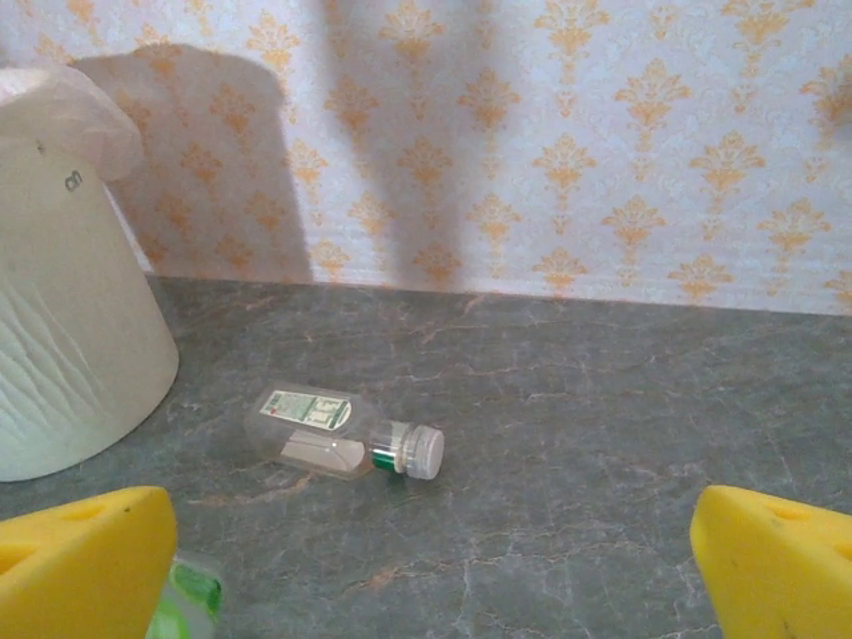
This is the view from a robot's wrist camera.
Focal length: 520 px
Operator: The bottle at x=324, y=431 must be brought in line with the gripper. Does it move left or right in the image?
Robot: right
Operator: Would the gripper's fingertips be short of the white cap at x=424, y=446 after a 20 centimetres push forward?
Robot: yes
